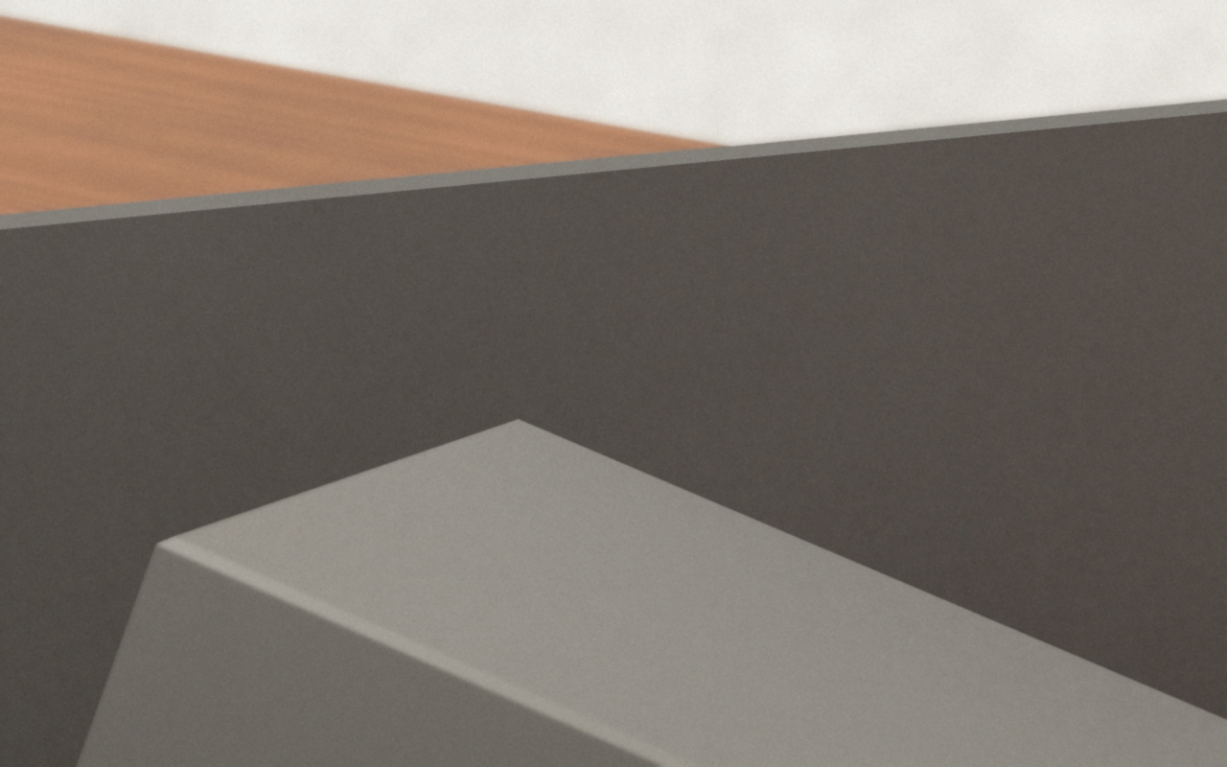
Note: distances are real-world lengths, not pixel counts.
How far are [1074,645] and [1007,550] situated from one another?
0.014 metres

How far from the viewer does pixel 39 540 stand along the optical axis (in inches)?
18.98

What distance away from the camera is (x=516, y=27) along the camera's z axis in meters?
2.867

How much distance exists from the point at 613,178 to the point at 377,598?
14.5cm

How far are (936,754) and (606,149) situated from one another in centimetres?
59.0

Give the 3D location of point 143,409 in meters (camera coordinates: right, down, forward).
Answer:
(-0.045, 0.003, 0.482)

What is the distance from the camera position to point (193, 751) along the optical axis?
1.141ft

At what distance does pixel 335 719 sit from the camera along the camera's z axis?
34.5 cm

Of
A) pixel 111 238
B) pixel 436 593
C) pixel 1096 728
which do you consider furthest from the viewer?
pixel 111 238

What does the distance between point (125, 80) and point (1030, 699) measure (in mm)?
625

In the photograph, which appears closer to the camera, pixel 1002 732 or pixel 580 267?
pixel 1002 732

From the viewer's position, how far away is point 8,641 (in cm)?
48.4

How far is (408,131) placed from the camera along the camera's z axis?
37.93 inches

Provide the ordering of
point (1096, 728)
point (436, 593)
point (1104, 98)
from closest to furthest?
point (436, 593)
point (1096, 728)
point (1104, 98)

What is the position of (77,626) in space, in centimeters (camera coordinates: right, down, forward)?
(-5.2, 2.3, 48.6)

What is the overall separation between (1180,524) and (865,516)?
0.036m

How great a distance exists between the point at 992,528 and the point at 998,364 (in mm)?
18

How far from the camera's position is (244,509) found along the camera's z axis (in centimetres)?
48.8

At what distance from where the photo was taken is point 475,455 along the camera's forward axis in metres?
0.408

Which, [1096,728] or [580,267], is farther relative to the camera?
[580,267]

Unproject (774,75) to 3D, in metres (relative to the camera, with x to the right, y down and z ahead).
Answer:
(0.091, -0.175, 2.862)

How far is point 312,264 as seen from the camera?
48.3 cm
